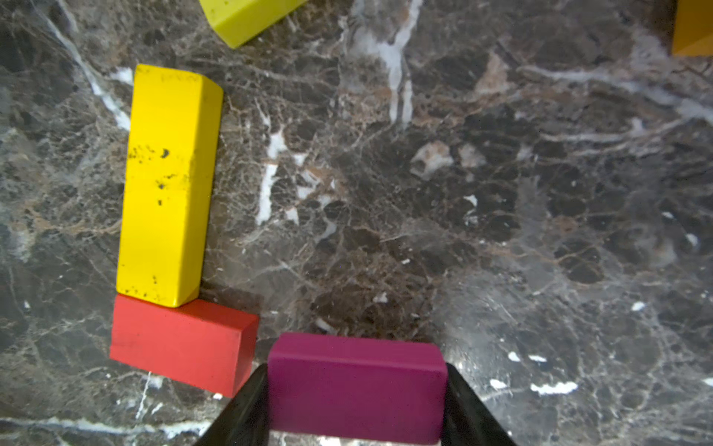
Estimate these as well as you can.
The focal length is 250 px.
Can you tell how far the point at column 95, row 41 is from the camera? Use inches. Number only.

4.6

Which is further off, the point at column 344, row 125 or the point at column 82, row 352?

point at column 82, row 352

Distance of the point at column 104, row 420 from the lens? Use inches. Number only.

5.3

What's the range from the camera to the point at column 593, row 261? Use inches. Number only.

3.9

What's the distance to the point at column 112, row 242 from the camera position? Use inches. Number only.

4.9

